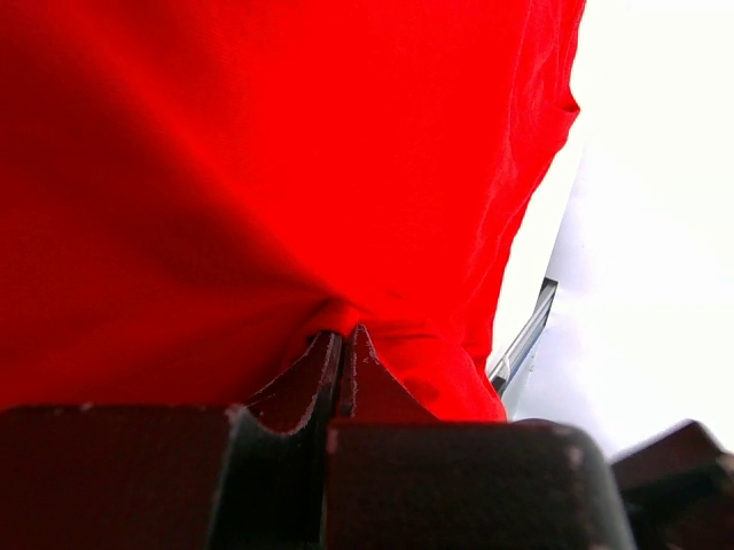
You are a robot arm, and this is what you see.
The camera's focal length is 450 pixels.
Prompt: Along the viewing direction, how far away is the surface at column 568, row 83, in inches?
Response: It's about 10.7 inches away.

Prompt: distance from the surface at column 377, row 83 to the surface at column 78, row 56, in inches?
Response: Roughly 3.2 inches in a straight line.

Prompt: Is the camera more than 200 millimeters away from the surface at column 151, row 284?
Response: no

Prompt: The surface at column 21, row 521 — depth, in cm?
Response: 2.9 centimeters or so.

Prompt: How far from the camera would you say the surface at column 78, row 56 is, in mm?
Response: Depth: 70 millimeters.

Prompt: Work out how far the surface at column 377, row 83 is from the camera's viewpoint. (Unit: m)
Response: I'd say 0.130 meters.

